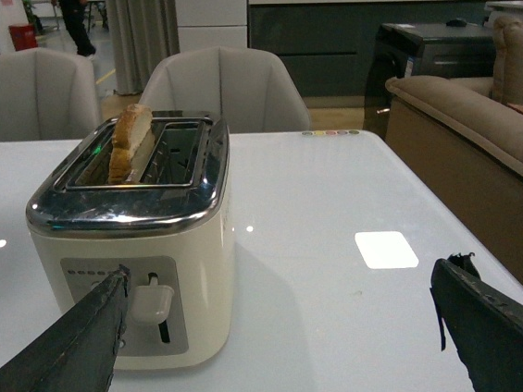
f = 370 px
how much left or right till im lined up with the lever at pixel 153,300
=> That's 2.5 in to the left.
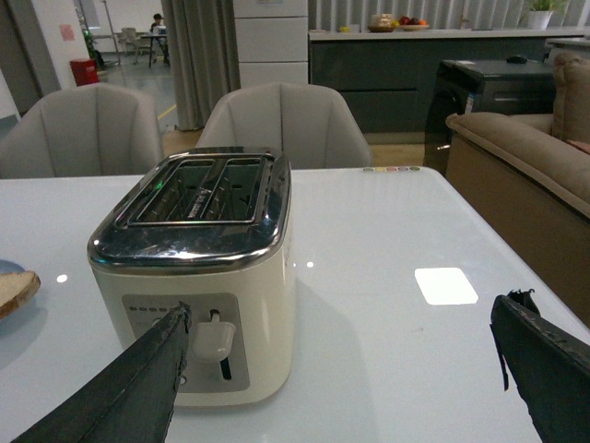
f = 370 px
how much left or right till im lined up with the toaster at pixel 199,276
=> That's 2.9 in to the left.
